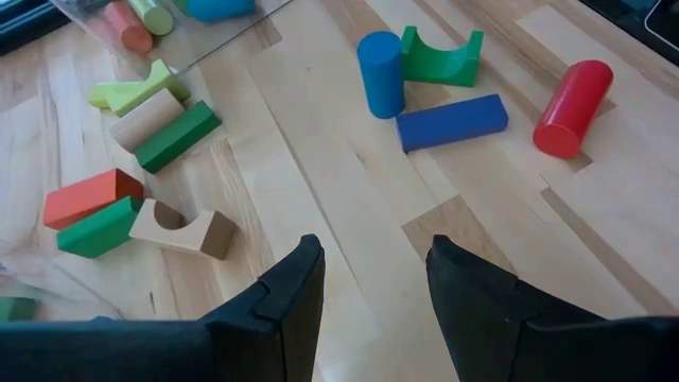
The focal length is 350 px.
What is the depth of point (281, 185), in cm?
26.6
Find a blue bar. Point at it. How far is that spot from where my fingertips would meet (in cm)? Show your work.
Where the fingertips would meet: pixel (374, 254), depth ≈ 11.0 cm
Blue bar: pixel (452, 122), depth ≈ 24.3 cm
Forward = object depth - fingertip depth = 24.3 - 11.0 = 13.3 cm
Right of the fingertips ≈ 6.8 cm
Down from the fingertips ≈ -7.0 cm
Distance = sqrt(forward^2 + right^2 + down^2) = sqrt(13.3^2 + 6.8^2 + (-7.0)^2) = 16.5 cm
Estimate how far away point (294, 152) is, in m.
0.277
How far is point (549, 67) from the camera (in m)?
0.265
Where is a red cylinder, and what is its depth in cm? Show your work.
Location: (573, 108)
Edge pixels: (550, 155), (595, 59)
Apparent span = sqrt((595 - 550)^2 + (155 - 59)^2) = 106 px
Real span ≈ 6.9 cm
Depth = focal length * real span / apparent span = 350 * 6.9 / 106 = 22.8 cm
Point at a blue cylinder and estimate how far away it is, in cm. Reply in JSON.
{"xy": [380, 72], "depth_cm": 22.8}
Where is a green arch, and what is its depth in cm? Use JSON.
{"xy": [440, 58], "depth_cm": 27.6}
